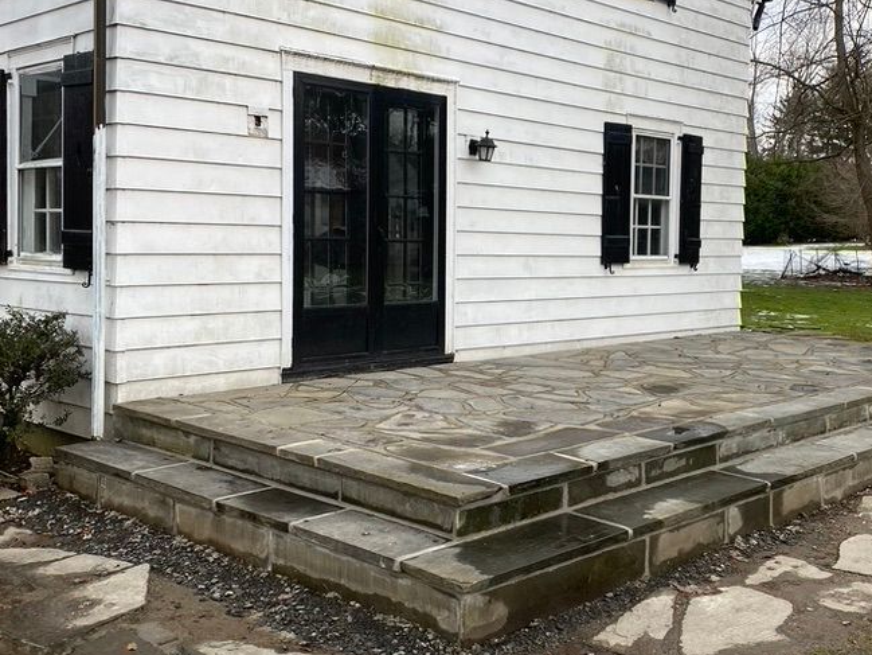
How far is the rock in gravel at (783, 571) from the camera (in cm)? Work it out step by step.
Edges: (746, 579), (831, 573)
Real size ≈ 37.4 cm
Size in pixels = √((831 - 746)² + (579 - 573)²) = 85 px
Focal length ≈ 980 px
Distance = focal length · real size / size in pixels = 980 · 37.4 / 85 = 431.2 cm
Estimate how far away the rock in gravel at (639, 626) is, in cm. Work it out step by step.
Edges: (594, 644), (676, 595)
Real size ≈ 35.2 cm
Size in pixels = √((676 - 594)² + (644 - 595)²) = 96 px
Distance = focal length · real size / size in pixels = 980 · 35.2 / 96 = 359.3 cm
